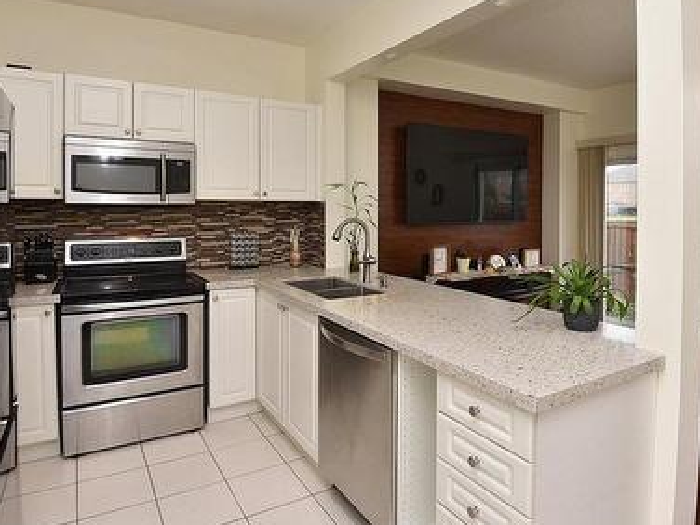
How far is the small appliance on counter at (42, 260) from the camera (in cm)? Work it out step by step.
Opposite edges: (39, 231), (40, 283)
Physical size ≈ 29.4 cm
Size in the image = √((40 - 39)² + (283 - 231)²) = 52 px
Focal length ≈ 480 px
Depth = focal length · physical size / size in the image = 480 · 29.4 / 52 = 271.4 cm
